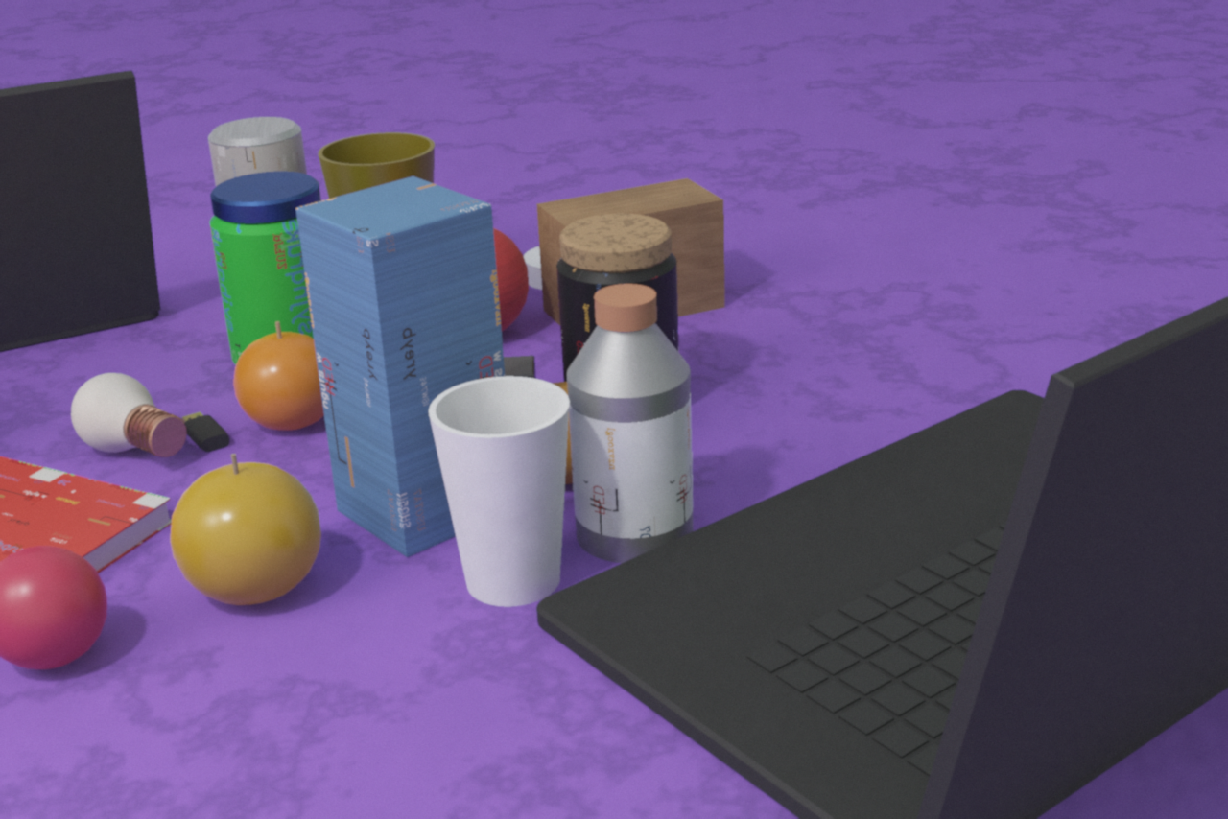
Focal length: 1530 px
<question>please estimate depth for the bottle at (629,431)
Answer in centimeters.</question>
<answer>Roughly 74.1 cm</answer>
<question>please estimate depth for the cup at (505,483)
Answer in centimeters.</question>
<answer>Roughly 70.5 cm</answer>
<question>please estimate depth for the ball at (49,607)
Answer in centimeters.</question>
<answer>Roughly 68.2 cm</answer>
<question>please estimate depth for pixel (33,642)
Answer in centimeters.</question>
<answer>Roughly 68.2 cm</answer>
